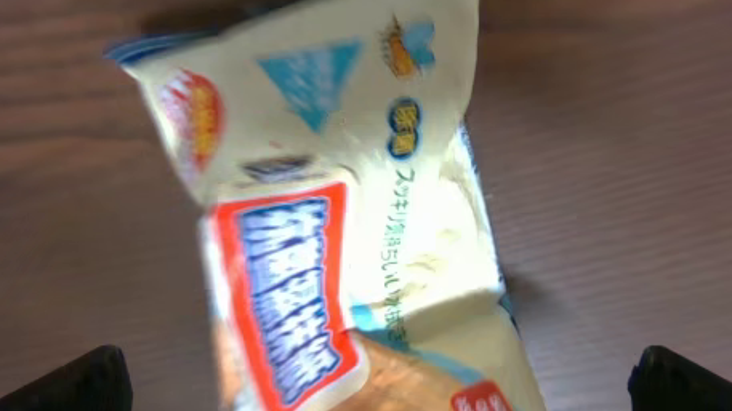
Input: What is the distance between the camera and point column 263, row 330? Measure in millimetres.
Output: The camera is 161 mm from point column 263, row 330.
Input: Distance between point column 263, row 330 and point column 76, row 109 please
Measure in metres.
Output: roughly 0.132 m
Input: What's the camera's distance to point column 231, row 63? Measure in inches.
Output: Estimated at 6.6 in.
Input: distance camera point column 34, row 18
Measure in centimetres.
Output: Roughly 21.4 cm.
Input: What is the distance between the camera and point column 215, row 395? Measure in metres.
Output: 0.230 m from the camera.
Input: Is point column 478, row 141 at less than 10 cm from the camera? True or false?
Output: False
